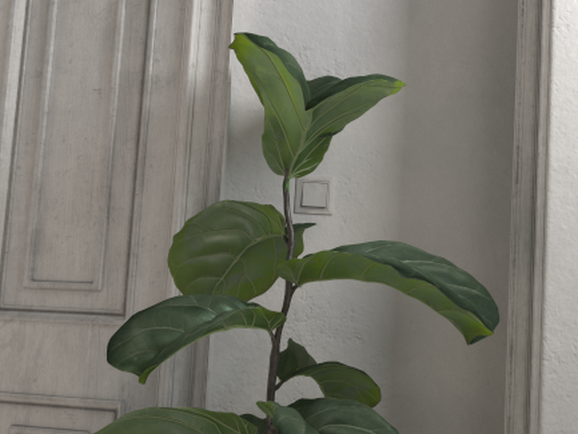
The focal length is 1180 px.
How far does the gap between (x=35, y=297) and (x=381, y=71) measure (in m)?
0.90

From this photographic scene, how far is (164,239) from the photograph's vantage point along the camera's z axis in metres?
2.52

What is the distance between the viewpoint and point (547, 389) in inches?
82.5

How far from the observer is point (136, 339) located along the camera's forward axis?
1974 millimetres

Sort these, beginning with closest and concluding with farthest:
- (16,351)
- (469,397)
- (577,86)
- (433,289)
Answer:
(433,289) → (577,86) → (469,397) → (16,351)

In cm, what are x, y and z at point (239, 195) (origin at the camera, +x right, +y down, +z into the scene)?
(-10, -5, 251)

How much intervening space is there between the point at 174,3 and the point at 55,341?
0.77m

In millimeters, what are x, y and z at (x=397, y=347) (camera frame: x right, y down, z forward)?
(226, 272, 2473)

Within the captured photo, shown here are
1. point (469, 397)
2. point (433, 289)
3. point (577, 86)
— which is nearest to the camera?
point (433, 289)

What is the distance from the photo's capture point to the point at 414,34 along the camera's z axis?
2.53 meters

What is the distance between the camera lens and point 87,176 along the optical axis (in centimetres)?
265

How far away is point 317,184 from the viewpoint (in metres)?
2.50

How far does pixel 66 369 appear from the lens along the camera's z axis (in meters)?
2.59

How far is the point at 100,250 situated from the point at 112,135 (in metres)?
0.25

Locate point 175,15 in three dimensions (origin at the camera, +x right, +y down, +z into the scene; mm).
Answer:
(-244, -436, 2573)

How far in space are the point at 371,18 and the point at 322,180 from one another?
371 mm

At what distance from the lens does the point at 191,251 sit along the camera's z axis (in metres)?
2.36

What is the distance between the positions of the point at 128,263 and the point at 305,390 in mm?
466

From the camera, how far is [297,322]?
2484 mm

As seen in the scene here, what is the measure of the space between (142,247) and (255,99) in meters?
0.39

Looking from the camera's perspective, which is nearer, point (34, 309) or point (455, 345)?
point (455, 345)

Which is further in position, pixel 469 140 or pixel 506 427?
pixel 469 140

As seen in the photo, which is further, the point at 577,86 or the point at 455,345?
the point at 455,345
